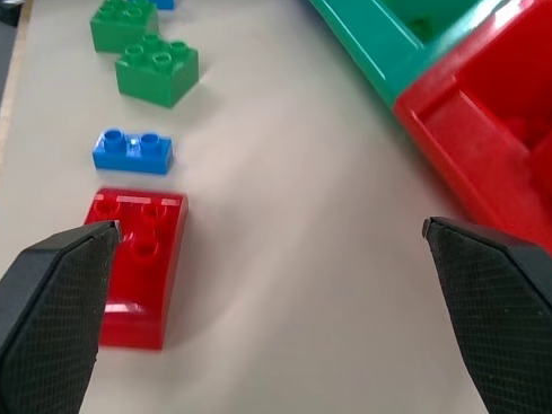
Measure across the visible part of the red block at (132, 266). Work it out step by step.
Actual size ~ 5.8 cm
Endpoints: (126, 348), (138, 190)
Size in pixels = sqrt((138 - 126)**2 + (348 - 190)**2) = 158 px
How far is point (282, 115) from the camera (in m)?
0.233
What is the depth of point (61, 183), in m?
0.193
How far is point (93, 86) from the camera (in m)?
0.243
